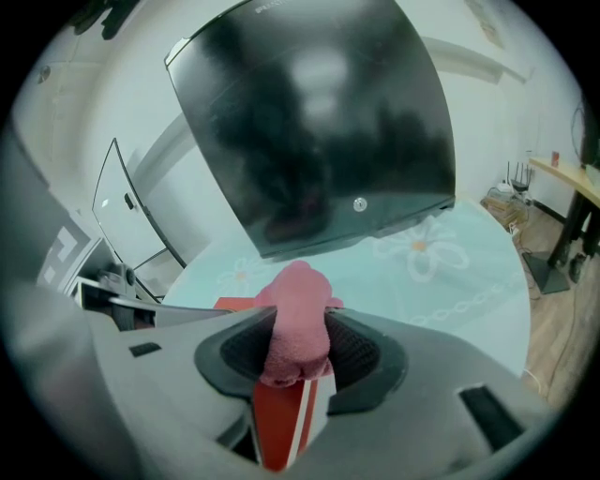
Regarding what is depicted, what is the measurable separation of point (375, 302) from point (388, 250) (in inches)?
3.35

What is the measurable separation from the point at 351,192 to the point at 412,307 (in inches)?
6.33

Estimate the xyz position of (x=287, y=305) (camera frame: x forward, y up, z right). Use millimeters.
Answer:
(97, -51, -11)

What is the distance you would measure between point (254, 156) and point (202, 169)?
2.916 ft

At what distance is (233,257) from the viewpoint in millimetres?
391

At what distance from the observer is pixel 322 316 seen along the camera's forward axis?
0.097m

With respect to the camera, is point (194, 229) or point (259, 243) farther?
point (194, 229)

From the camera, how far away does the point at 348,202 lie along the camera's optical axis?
19.6 cm

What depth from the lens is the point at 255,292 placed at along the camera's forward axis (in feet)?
0.761

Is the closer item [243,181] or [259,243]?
[243,181]

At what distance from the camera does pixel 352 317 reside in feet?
0.264

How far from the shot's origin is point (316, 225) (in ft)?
0.727

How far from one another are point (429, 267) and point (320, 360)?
16.5 cm

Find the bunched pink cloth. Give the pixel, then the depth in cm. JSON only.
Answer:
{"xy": [297, 298], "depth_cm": 9.9}

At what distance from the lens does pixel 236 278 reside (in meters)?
0.289

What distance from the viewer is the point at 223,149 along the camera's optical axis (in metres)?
0.171

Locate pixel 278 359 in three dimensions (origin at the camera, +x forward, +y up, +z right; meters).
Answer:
(0.078, -0.085, -0.016)

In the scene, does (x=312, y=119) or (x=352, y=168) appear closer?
(x=312, y=119)
